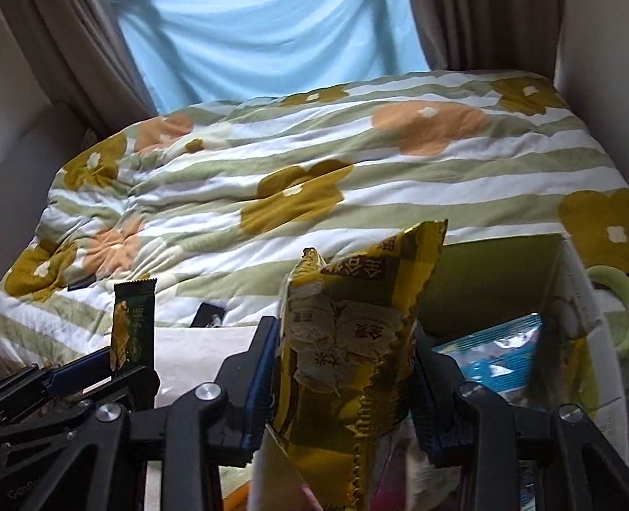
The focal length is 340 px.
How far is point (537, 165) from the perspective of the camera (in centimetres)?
64.6

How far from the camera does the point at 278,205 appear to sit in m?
0.800

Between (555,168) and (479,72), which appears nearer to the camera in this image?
(555,168)

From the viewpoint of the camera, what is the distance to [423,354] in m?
0.093

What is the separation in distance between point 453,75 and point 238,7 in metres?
0.880

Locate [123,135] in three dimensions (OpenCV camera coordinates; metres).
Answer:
(-0.751, -0.456, 1.127)

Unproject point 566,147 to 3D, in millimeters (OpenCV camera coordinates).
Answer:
(610, -257, 633)

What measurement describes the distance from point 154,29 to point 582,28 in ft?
5.518

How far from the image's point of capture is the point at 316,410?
0.289 ft

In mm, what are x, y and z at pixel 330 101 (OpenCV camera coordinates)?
(45, -488, 1009)

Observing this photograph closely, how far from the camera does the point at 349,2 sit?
105.0cm

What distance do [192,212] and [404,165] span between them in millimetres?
581

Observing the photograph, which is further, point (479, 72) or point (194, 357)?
point (479, 72)

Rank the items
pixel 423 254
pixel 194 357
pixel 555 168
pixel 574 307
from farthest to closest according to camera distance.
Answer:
pixel 555 168 → pixel 194 357 → pixel 574 307 → pixel 423 254

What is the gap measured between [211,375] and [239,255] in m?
0.391

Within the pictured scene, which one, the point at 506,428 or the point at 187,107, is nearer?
the point at 506,428

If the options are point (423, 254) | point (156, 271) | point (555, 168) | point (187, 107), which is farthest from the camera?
point (187, 107)

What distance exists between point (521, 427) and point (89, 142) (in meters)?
1.787

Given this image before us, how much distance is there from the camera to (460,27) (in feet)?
3.027

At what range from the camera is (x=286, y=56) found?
1253 mm

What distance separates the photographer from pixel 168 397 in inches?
15.53

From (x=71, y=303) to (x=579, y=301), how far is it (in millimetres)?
1115

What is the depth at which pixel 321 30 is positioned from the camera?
115.4cm
